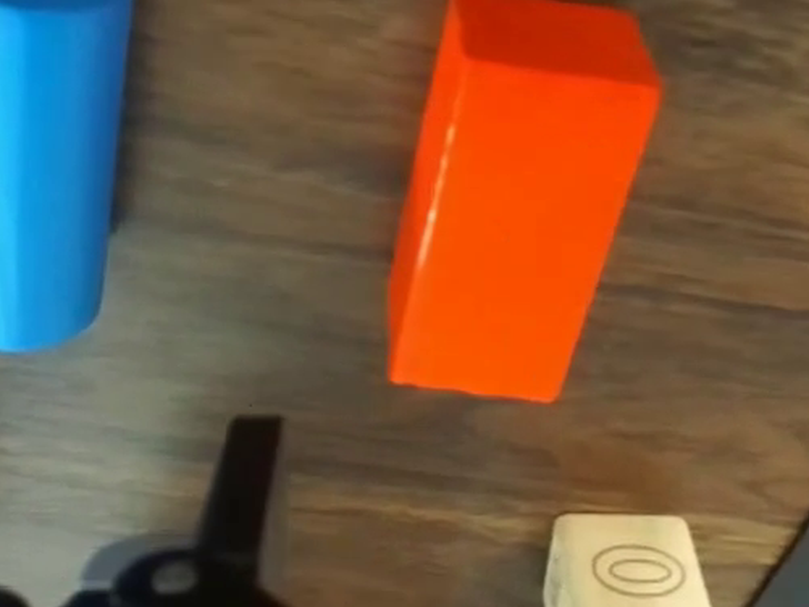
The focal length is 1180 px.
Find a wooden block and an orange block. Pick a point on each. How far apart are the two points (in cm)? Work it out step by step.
Wooden block: pixel (628, 602), depth ≈ 24.0 cm
Orange block: pixel (543, 102), depth ≈ 16.3 cm
Gap across the image ≈ 9.3 cm
Depth gap = 24.0 - 16.3 = 7.7 cm
Distance = √(gap across the image² + depth gap²) = √(9.3² + 7.7²) = 12.1 cm
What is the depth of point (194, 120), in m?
0.199
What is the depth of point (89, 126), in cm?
17.4
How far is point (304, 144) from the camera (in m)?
0.203
